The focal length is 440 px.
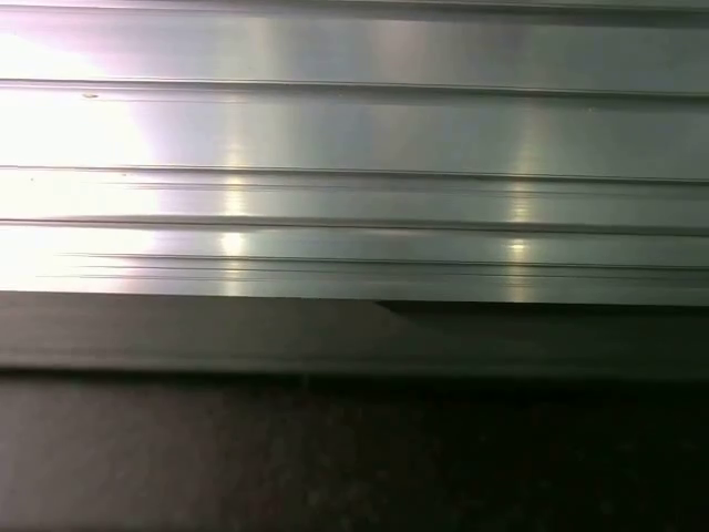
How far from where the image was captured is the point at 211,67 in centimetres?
19.5

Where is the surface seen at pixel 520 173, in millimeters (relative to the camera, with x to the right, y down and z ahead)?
(86, -52, 223)

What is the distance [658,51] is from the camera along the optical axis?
195 mm

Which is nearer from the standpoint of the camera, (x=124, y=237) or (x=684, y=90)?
(x=684, y=90)

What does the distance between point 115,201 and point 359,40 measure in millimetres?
149

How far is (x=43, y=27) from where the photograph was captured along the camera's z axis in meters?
0.196

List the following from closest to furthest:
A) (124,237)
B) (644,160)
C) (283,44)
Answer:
(283,44), (644,160), (124,237)

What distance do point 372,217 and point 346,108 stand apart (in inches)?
2.33

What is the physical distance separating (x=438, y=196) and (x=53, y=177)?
200 millimetres

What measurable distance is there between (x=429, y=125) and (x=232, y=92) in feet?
0.305

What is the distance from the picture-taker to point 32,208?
234 mm

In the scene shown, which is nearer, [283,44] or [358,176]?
[283,44]

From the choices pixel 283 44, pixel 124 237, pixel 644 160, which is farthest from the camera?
pixel 124 237

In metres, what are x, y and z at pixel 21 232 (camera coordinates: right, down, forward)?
(-0.184, -0.023, 0.241)

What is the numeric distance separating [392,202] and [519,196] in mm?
67

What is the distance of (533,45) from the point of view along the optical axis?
0.196 metres

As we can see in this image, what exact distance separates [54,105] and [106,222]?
0.061m

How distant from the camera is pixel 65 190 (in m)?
0.228

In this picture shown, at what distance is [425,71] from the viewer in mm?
196

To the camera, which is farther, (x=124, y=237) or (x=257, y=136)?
(x=124, y=237)

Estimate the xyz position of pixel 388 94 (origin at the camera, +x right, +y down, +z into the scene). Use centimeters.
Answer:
(1.6, -8.1, 19.8)

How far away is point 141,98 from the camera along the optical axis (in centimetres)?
20.0

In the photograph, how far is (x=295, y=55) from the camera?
0.195m
